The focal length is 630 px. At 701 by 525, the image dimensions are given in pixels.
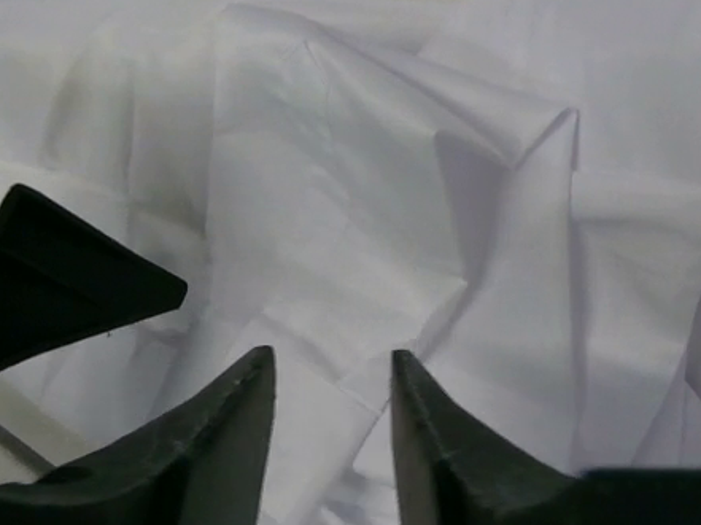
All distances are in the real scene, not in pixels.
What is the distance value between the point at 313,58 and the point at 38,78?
23.1cm

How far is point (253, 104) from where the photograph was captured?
26.4cm

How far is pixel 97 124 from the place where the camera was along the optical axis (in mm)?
349

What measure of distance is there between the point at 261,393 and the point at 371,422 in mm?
124

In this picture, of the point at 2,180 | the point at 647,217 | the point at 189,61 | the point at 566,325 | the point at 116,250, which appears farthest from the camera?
the point at 2,180

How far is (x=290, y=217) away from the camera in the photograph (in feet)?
0.884

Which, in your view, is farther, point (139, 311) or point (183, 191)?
point (183, 191)

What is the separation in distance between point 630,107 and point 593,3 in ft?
0.120

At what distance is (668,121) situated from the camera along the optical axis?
0.163 metres

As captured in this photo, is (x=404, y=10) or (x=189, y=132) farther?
(x=189, y=132)

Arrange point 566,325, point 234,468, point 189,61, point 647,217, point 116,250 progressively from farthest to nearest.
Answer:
point 189,61 → point 116,250 → point 566,325 → point 647,217 → point 234,468

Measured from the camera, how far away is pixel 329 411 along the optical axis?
0.250 meters

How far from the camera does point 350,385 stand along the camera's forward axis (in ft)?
0.811

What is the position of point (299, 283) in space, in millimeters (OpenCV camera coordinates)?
(-22, 9, 269)

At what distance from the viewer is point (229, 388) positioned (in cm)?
11.4

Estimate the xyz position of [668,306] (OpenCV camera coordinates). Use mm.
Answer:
(96, 13, 186)

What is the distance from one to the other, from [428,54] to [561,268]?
0.305 ft

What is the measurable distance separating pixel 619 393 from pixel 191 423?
15.5 cm

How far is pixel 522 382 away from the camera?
8.54 inches

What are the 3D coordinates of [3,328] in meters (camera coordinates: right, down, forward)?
(-0.126, 0.024, 0.225)

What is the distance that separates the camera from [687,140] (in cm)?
16.1

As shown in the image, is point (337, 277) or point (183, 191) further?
point (183, 191)

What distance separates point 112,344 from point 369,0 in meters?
0.224
